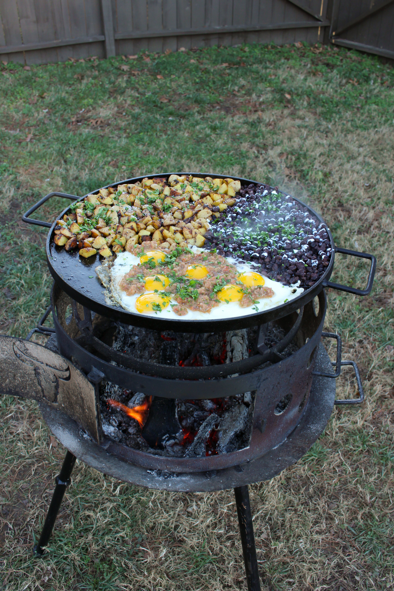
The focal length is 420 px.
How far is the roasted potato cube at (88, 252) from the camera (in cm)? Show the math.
Endpoints: (78, 253), (96, 251)
Physical size ≈ 10.3 cm
Apparent size = √((96 - 78)² + (253 - 251)²) = 18 px
Depth = focal length · physical size / apparent size = 420 · 10.3 / 18 = 240.3 cm
